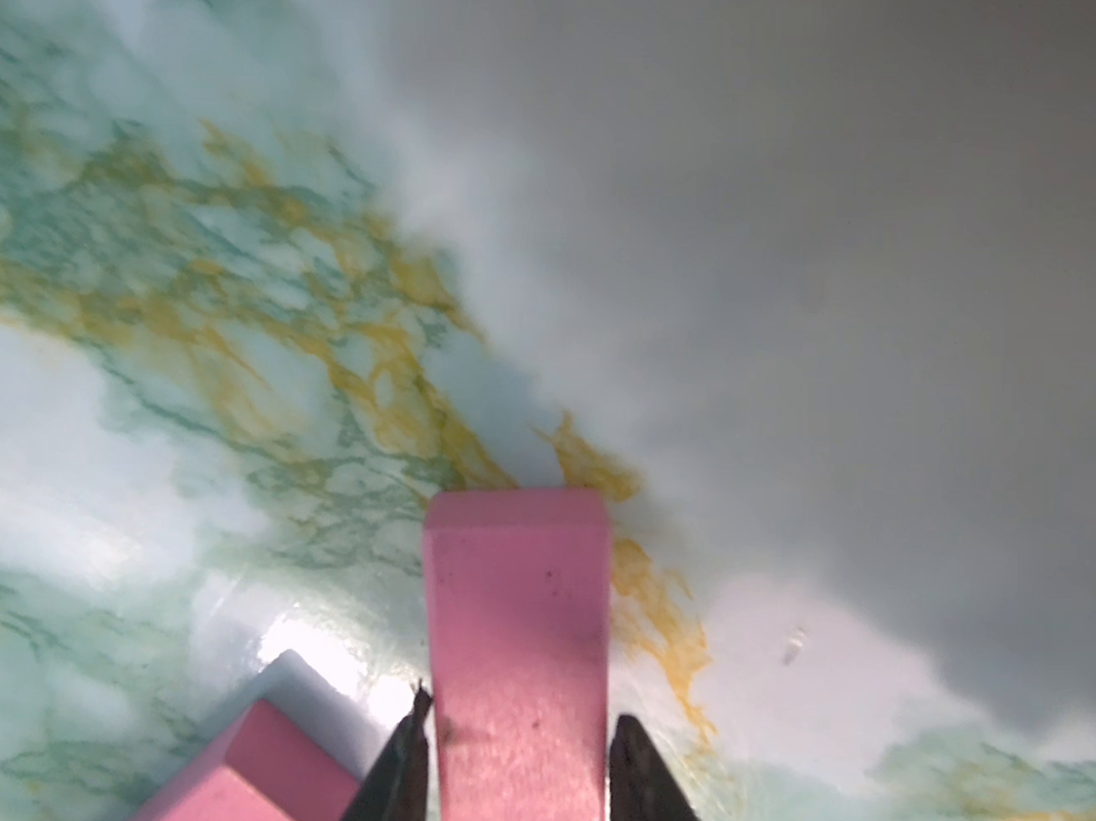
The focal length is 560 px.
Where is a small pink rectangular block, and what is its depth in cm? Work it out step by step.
Position in the image: (535, 803)
Edge pixels: (432, 681), (607, 674)
Apparent span = √((607 − 432)² + (681 − 674)²) = 175 px
True span ≈ 2.6 cm
Distance from the camera = focal length × true span / apparent span = 560 × 2.6 / 175 = 8.3 cm
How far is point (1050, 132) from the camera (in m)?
0.08
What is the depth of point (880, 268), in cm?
8.6
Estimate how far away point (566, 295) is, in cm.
8.8
